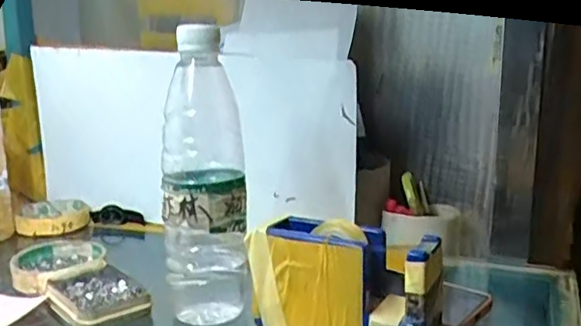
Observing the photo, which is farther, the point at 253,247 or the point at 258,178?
the point at 258,178

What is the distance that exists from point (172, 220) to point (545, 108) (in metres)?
0.279

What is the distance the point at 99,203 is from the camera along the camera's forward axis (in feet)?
2.572

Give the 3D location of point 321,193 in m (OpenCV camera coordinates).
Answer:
(0.033, 0.033, 0.670)

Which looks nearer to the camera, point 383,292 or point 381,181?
point 383,292

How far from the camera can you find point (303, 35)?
72.1cm

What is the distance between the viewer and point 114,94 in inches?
28.40

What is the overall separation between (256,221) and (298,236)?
0.271 m

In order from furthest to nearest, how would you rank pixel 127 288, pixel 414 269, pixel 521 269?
1. pixel 521 269
2. pixel 127 288
3. pixel 414 269

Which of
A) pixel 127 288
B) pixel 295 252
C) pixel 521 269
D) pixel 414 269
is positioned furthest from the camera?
pixel 521 269

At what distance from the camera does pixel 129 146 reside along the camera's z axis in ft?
2.406

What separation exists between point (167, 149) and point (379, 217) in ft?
0.966

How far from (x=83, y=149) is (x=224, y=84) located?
363 millimetres

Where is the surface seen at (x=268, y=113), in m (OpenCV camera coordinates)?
(-0.025, -0.055, 0.683)

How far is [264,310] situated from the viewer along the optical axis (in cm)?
46.3

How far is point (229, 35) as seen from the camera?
0.774m

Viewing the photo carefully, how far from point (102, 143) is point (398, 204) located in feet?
1.189

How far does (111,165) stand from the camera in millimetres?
763

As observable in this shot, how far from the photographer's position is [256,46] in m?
0.754

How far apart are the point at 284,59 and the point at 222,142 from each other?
0.811 feet

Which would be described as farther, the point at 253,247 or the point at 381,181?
the point at 381,181

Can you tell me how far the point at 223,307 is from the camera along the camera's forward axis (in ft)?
1.640

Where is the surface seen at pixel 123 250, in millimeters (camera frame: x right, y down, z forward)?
(-207, 109, 770)
